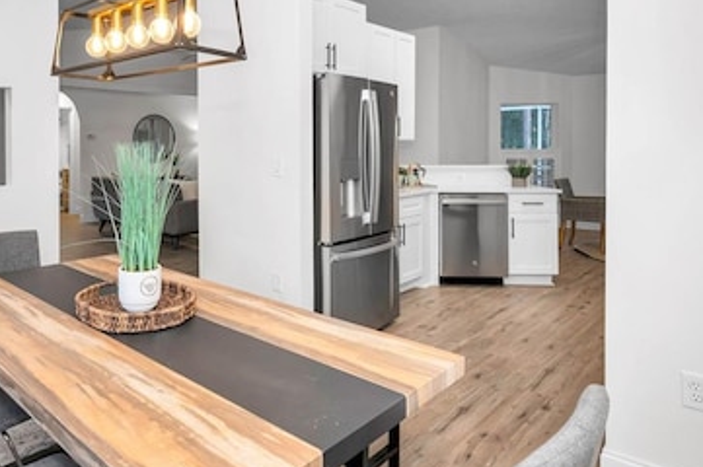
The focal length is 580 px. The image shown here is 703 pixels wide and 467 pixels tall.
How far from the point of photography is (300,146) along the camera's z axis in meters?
3.36

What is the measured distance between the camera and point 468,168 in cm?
609

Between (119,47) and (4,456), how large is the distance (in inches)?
69.9

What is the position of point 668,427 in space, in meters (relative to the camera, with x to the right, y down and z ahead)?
(1.11, 0.69, 2.39)

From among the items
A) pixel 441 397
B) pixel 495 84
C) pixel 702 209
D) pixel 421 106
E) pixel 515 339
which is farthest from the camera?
pixel 495 84

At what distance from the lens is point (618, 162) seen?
241cm

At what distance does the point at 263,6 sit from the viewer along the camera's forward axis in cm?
342

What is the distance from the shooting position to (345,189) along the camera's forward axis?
3.75m

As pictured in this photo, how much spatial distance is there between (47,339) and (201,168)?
238 centimetres

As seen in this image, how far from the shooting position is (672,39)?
2.25m

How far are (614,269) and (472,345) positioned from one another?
5.63 feet

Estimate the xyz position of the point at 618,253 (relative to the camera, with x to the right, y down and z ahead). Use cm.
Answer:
(99, 7, 245)

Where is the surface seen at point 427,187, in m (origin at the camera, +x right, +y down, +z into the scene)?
(0.67, -0.45, 5.69)

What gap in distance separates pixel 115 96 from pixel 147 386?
9.88 m

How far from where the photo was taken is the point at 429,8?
6386 mm

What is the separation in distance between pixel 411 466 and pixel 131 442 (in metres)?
1.68

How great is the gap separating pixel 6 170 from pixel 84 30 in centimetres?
353

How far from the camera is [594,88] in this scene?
9.62m

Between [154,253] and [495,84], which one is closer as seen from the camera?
[154,253]

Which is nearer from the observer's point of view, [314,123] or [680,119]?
[680,119]

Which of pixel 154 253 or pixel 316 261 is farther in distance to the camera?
pixel 316 261

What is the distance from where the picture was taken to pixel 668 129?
2294 millimetres

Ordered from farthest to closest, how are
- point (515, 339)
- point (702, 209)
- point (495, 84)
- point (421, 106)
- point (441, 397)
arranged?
point (495, 84)
point (421, 106)
point (515, 339)
point (441, 397)
point (702, 209)
